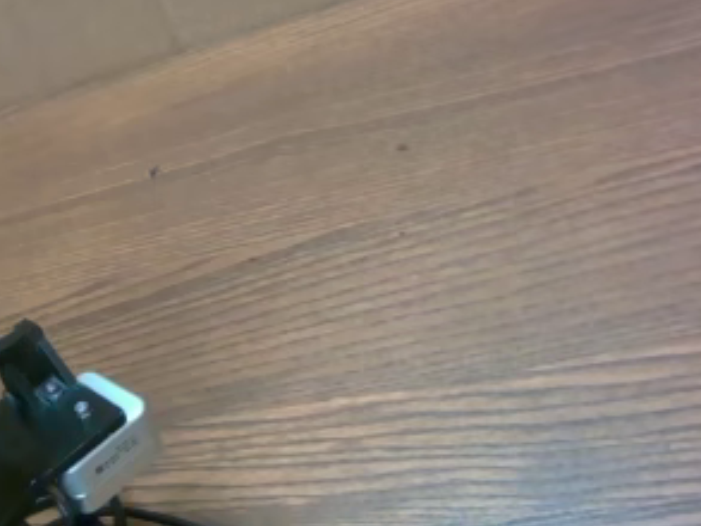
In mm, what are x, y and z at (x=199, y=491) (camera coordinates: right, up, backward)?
(-75, -114, -375)

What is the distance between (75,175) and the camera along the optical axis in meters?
0.585

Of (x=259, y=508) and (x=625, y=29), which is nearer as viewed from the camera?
(x=259, y=508)

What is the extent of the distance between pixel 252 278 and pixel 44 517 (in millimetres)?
182

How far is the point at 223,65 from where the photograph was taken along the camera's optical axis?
2.082 ft

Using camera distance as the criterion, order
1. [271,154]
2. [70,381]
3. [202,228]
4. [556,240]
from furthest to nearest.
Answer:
1. [271,154]
2. [202,228]
3. [556,240]
4. [70,381]

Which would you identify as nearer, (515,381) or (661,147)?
(515,381)

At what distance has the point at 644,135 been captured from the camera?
47.3 cm

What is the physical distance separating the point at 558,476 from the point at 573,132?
0.726 ft

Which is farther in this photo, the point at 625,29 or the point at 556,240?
the point at 625,29

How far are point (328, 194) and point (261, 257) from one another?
2.37 inches

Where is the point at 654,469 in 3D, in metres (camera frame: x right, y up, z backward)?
(0.123, -0.086, -0.342)

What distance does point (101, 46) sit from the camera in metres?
0.660

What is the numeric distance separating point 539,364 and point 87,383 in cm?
21.5

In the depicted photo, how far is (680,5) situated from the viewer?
0.541 meters

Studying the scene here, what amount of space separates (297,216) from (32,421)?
262 mm

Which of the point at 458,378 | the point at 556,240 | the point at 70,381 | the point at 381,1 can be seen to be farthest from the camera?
the point at 381,1

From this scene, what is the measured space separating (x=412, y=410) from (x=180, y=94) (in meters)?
0.357

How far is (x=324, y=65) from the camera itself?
59.8 centimetres

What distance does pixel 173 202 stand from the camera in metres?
0.533

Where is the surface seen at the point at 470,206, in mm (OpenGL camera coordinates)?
(65, 31, -466)

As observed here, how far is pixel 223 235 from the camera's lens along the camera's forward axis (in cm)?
49.8

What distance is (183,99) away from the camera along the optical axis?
0.618m
